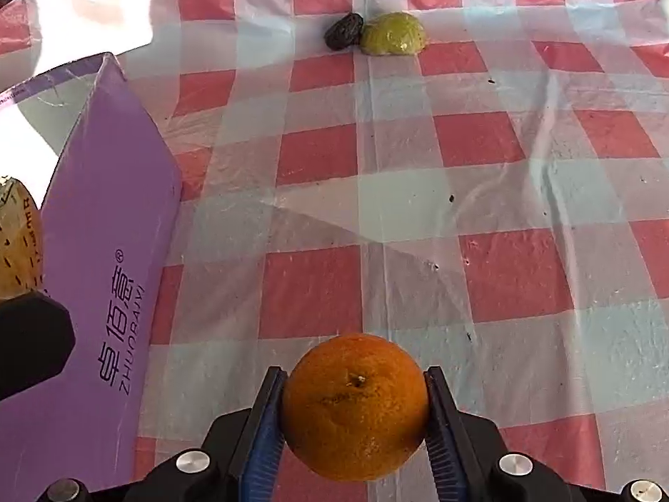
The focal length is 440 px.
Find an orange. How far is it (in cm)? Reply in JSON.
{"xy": [356, 406], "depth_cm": 9.5}
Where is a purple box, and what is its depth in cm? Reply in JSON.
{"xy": [96, 313], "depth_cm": 17.9}
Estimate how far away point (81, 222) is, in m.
0.173
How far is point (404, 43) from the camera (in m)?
0.350
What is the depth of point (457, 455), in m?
0.083
